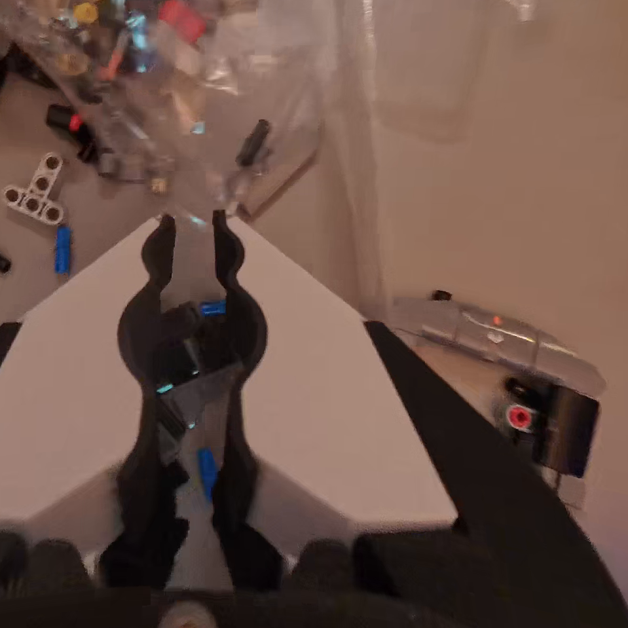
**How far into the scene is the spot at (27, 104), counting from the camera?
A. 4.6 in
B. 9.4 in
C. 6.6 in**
C.

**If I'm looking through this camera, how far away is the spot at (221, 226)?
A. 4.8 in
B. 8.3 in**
A.

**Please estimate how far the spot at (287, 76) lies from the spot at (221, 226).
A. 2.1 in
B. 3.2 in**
B.

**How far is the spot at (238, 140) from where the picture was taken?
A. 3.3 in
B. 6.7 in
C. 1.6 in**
B.

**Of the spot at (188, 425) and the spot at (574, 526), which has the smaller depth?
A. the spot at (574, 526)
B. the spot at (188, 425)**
A.

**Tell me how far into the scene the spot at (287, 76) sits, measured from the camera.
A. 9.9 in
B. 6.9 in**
B.

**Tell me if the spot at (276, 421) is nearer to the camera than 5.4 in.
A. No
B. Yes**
B.

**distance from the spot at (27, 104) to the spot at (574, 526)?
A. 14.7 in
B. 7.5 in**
B.

